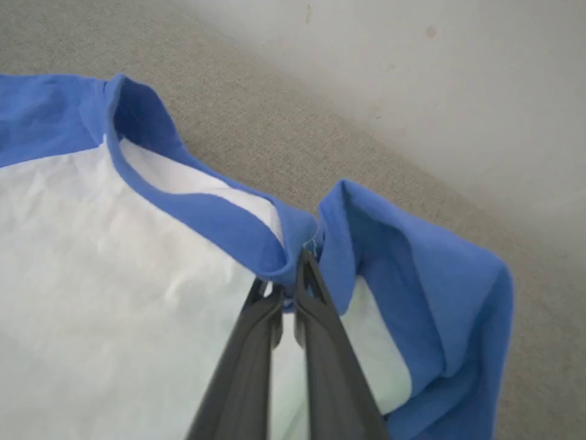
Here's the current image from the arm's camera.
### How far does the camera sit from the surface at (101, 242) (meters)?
0.165 meters.

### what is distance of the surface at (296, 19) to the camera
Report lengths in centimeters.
32.2 centimeters.

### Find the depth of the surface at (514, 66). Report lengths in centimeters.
24.0 centimeters.

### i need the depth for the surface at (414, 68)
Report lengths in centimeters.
28.8 centimeters.

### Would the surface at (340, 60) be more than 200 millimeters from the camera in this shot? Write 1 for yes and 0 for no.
1

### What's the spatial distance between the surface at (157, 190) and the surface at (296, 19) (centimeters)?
26.2 centimeters.

